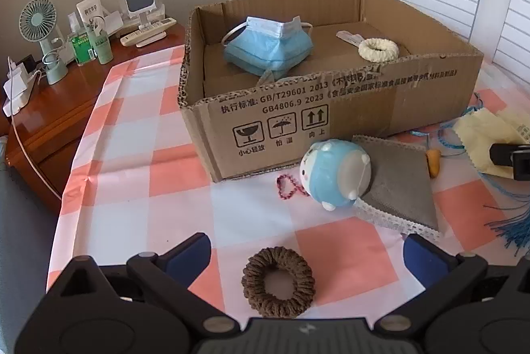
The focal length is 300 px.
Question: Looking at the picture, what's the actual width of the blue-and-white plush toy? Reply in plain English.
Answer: The span of the blue-and-white plush toy from edge to edge is 4.5 centimeters.

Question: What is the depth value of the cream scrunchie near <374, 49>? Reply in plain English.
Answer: The cream scrunchie near <374, 49> is at a depth of 32.2 centimeters.

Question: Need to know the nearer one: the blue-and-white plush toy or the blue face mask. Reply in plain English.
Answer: Checking the blue-and-white plush toy against the blue face mask, the one with less depth is the blue-and-white plush toy.

